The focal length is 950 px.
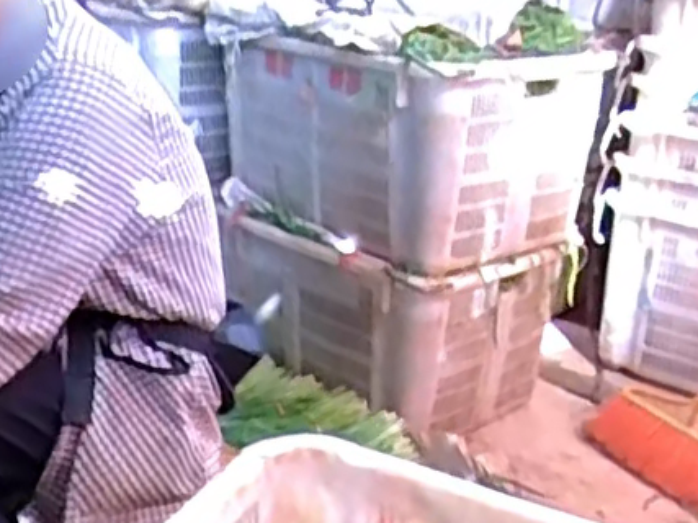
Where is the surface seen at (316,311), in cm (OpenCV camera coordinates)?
(-5.8, 8.8, 168.9)

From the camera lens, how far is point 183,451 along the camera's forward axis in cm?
106.7

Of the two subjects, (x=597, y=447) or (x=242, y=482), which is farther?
(x=597, y=447)

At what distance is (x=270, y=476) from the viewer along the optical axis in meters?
0.997

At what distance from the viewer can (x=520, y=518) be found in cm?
91.9

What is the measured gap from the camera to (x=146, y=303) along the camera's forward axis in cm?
105.1

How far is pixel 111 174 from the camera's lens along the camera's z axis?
38.25 inches

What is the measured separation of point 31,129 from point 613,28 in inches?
48.33

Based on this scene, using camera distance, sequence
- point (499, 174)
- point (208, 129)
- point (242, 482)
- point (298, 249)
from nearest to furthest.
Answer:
point (242, 482) → point (499, 174) → point (298, 249) → point (208, 129)

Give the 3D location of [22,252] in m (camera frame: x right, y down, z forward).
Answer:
(-0.309, -0.008, 0.903)

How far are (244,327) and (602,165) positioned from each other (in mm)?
900

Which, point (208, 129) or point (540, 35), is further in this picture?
point (208, 129)

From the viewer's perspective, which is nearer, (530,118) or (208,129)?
(530,118)

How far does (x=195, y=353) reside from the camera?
1106 millimetres

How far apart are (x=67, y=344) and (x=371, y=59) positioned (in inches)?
26.31

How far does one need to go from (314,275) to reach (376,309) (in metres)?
0.153

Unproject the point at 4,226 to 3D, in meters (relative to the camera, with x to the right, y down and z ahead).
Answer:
(-0.324, -0.033, 0.899)

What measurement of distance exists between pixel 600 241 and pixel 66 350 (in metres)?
1.146

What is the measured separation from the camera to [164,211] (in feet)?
3.424

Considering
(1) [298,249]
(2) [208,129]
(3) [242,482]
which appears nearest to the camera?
(3) [242,482]

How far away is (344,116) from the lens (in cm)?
154.7

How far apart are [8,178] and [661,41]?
1.241m

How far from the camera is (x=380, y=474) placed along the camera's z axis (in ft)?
3.225
